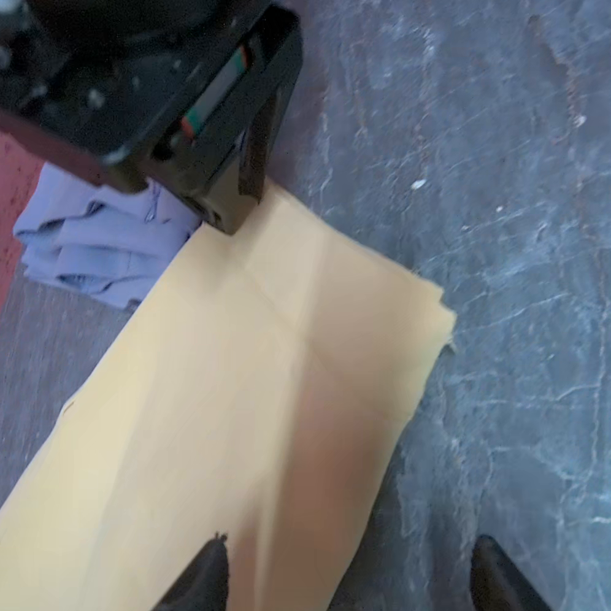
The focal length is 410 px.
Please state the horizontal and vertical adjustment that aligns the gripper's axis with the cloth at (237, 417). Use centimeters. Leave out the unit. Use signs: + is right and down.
(-5, 3)

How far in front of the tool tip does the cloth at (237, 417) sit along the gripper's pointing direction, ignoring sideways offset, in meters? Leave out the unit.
0.09

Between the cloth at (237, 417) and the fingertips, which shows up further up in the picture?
the cloth at (237, 417)

